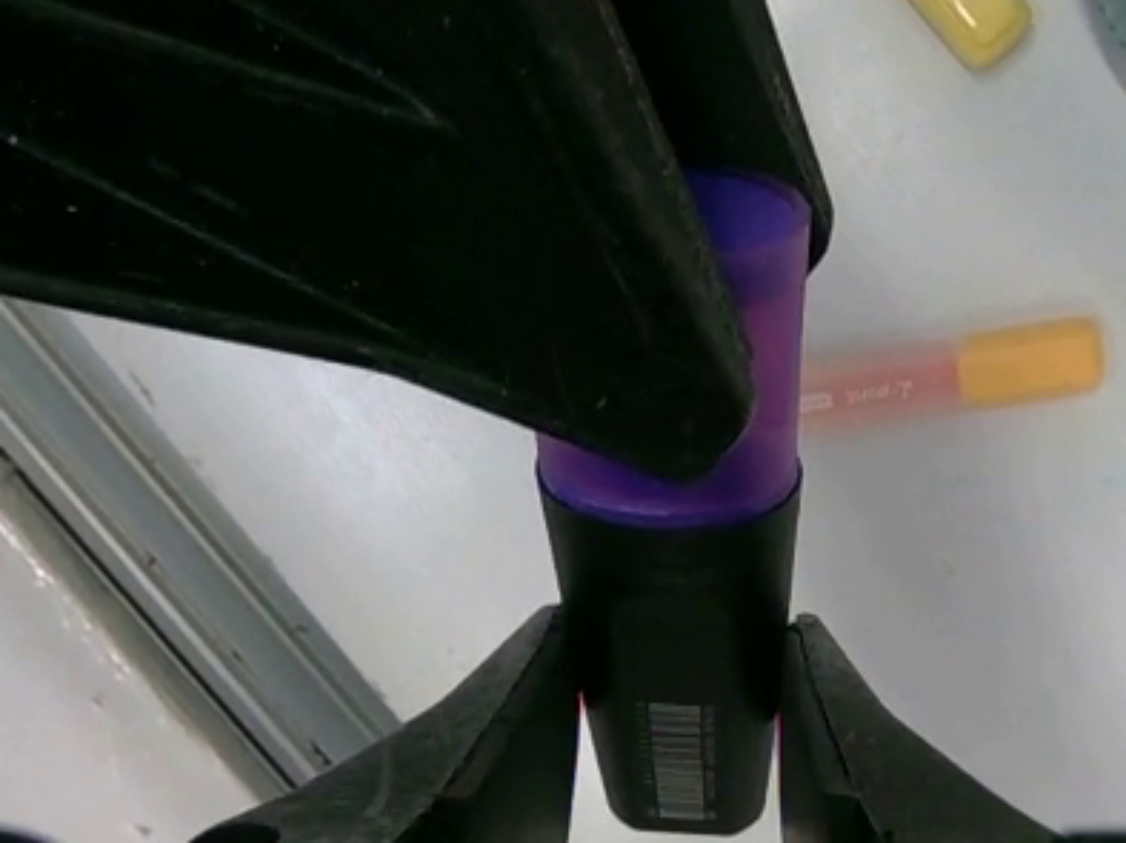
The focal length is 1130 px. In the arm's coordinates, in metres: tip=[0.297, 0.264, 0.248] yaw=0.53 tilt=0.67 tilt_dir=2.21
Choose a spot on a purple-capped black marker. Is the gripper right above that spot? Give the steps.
Purple-capped black marker: at (675, 570)
Where the gripper would land: (678, 635)
Offset right in the image ≈ 0.004 m
Offset up in the image ≈ 0.017 m
Image right, in the arm's axes = (cos(yaw), sin(yaw)) = (cos(0.53), sin(0.53)) = (0.863, 0.506)
Image up, in the arm's axes = (-sin(yaw), cos(yaw)) = (-0.506, 0.863)
Move = offset right * image right + offset up * image up = 0.004 * (0.863, 0.506) + 0.017 * (-0.506, 0.863) = (-0.005, 0.017) m
New position = tip + move = (0.297, 0.264) + (-0.005, 0.017) = (0.292, 0.281) m
Length of the move = sqrt((-0.005)^2 + 0.017^2) = 0.018 m
Lined up (within 0.02 m)? 0.018 < 0.02, so yes
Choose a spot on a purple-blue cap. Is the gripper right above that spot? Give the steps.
Purple-blue cap: at (758, 221)
Where the gripper would land: (678, 635)
Offset right in the image ≈ 0.013 m
Offset up in the image ≈ 0.052 m
Image right, in the arm's axes = (cos(yaw), sin(yaw)) = (cos(0.53), sin(0.53)) = (0.863, 0.506)
Image up, in the arm's axes = (-sin(yaw), cos(yaw)) = (-0.506, 0.863)
Move = offset right * image right + offset up * image up = 0.013 * (0.863, 0.506) + 0.052 * (-0.506, 0.863) = (-0.015, 0.051) m
New position = tip + move = (0.297, 0.264) + (-0.015, 0.051) = (0.282, 0.315) m
Length of the move = sqrt((-0.015)^2 + 0.051^2) = 0.053 m
Lined up (within 0.02 m)? 0.053 >= 0.02, so no
